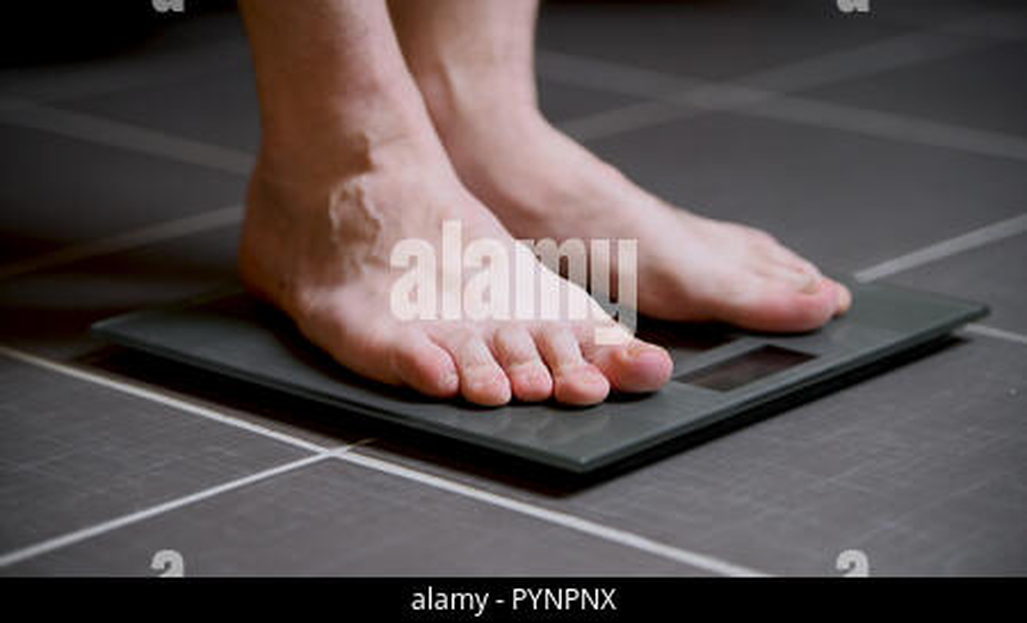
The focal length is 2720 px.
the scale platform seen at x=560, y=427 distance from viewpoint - 113.3 centimeters
